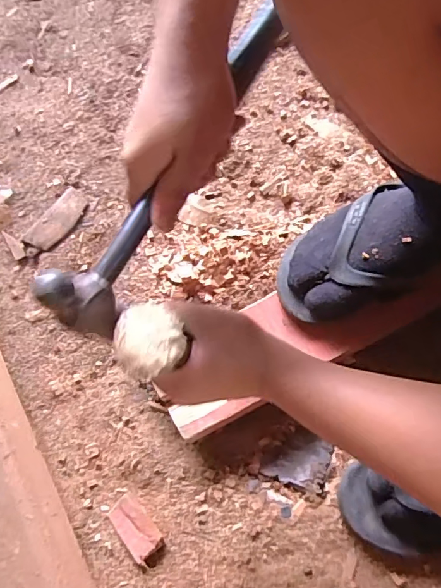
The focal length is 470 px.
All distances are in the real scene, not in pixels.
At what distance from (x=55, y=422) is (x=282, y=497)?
0.267 metres

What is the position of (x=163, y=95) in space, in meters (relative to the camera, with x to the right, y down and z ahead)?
(-0.035, -0.122, 0.280)

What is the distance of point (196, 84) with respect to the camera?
273mm

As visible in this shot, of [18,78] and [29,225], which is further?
[18,78]

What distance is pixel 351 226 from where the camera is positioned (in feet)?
1.632

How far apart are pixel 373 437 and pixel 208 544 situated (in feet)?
0.935

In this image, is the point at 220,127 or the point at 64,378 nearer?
the point at 220,127

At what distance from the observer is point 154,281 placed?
0.571 meters

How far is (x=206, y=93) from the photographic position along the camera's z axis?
278 mm

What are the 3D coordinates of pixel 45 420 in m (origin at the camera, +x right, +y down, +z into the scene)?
(-0.199, 0.143, 0.534)

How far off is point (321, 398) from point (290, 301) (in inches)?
7.89

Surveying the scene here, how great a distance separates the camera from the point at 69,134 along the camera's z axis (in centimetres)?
61.8

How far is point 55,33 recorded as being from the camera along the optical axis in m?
0.676

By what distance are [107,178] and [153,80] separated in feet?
1.114

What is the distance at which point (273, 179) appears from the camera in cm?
61.5

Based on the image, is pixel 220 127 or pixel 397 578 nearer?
pixel 220 127

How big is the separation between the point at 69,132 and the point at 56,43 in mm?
165

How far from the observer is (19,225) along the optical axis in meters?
0.587

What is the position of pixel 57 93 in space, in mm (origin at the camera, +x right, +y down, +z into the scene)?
(-231, -285, 648)

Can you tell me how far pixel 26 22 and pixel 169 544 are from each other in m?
0.732

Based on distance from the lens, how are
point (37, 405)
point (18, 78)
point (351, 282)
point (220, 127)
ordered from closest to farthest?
point (220, 127)
point (351, 282)
point (37, 405)
point (18, 78)

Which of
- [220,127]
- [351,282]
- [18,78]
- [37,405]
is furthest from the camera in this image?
[18,78]

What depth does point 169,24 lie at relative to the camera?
0.885 ft
